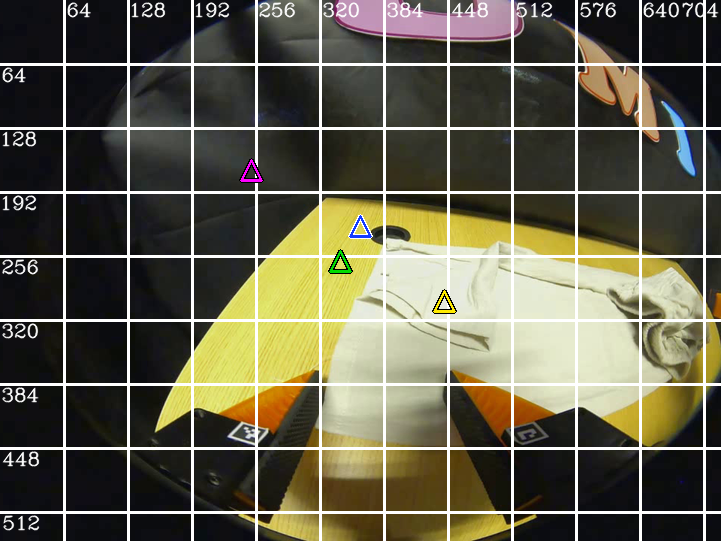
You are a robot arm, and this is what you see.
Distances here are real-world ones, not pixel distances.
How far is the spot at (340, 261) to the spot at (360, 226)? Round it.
9 cm.
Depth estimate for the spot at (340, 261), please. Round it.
28 cm.
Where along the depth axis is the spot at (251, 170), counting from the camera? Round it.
33 cm.
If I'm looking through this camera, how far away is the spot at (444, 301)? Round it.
21 cm.
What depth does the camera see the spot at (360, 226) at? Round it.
34 cm.
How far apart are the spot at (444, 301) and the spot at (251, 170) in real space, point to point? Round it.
36 cm.
